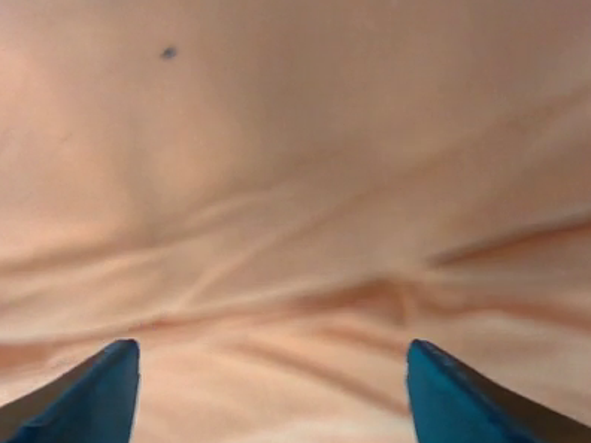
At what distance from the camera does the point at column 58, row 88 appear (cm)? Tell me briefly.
16.1 cm.
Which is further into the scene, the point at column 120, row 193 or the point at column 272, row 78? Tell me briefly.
Farther: the point at column 120, row 193
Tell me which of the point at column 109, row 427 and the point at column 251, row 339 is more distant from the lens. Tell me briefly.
The point at column 251, row 339 lies farther out.
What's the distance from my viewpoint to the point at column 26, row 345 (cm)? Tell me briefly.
Its depth is about 23.2 cm.
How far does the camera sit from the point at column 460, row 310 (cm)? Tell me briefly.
Its depth is about 17.9 cm.
